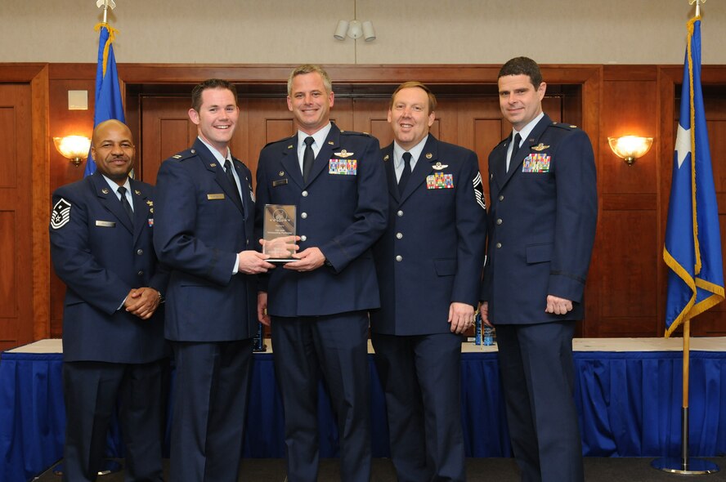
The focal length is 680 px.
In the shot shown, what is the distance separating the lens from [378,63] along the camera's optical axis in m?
5.30

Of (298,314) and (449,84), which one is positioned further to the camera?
(449,84)

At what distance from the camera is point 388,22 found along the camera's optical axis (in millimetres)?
5344

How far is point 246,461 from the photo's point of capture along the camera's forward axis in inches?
137

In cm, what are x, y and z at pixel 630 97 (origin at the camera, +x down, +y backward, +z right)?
(-113, -531, 210)

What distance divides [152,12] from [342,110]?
5.48 feet

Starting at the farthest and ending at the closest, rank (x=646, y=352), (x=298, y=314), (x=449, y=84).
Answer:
(x=449, y=84) → (x=646, y=352) → (x=298, y=314)

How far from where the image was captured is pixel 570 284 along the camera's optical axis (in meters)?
2.54

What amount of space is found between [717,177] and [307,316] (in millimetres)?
4482

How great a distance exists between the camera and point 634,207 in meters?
5.34

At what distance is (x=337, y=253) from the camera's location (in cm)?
258

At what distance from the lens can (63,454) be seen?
3.11 m

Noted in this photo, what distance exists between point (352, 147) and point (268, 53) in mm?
2863

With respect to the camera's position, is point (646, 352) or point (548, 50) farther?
point (548, 50)

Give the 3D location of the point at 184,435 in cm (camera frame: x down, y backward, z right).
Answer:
(75, -262, -69)

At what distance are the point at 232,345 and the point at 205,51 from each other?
10.6 feet

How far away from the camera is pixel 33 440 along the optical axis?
3.37 metres

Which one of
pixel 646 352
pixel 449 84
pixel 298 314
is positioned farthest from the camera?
pixel 449 84

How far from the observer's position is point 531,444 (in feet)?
9.10

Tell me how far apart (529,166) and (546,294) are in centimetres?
52

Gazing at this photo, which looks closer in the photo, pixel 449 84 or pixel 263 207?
pixel 263 207

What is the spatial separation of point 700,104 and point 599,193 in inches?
71.8

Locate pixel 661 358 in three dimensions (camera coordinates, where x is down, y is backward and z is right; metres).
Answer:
(0.61, -3.52, 1.56)
